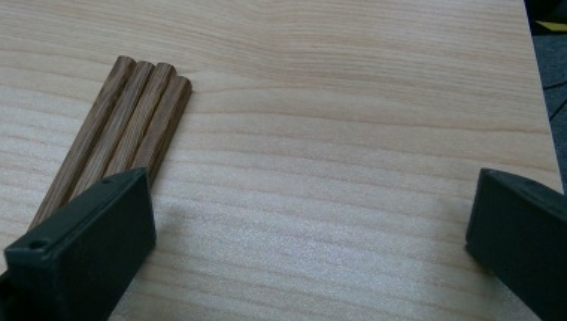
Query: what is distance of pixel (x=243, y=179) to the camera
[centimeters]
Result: 10.5 cm
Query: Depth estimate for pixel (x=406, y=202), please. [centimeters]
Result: 10.2 cm
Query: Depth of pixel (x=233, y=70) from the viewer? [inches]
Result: 4.9 in
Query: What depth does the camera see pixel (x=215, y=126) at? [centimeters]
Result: 11.4 cm
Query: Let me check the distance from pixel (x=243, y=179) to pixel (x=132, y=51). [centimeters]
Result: 7.4 cm
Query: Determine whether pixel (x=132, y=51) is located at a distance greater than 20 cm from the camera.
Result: no
